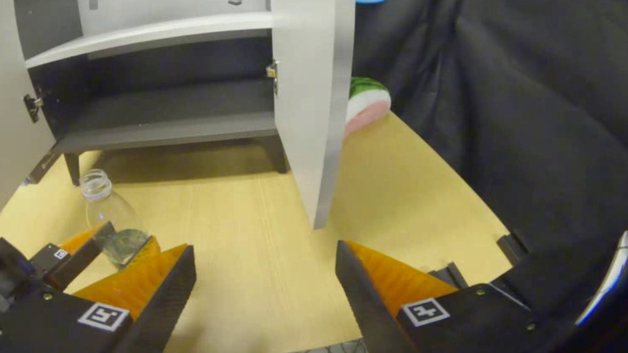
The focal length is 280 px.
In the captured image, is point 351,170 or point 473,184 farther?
point 473,184

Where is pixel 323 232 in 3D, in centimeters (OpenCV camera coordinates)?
(2.0, 11.2, 46.9)

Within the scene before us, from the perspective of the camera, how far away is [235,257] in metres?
0.416

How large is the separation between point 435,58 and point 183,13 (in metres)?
0.849

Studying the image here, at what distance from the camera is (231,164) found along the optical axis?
591mm

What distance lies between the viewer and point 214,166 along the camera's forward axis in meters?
0.583

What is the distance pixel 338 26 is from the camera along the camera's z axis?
0.495 feet

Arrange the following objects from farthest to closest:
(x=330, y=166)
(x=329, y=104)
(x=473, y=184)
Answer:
(x=473, y=184) > (x=330, y=166) > (x=329, y=104)

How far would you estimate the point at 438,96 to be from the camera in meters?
0.953

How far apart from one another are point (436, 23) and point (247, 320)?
3.438 feet

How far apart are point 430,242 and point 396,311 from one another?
420 millimetres

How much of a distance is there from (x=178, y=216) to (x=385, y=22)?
840mm

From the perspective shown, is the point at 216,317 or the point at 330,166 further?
the point at 216,317

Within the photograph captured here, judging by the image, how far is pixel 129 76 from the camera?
1.747 ft

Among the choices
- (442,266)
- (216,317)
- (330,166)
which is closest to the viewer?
(330,166)

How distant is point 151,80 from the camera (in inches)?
22.16

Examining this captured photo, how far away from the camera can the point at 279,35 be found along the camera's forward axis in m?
0.312

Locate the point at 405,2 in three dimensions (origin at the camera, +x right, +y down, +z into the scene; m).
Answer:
(0.331, -0.598, 0.657)

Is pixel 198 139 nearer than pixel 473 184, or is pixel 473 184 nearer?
pixel 198 139

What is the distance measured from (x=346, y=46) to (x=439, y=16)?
85.7cm

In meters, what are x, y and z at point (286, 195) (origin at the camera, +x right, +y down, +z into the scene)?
(-0.053, 0.044, 0.534)

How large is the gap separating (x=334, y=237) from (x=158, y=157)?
18.34 inches

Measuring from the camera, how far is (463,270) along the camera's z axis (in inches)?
16.20
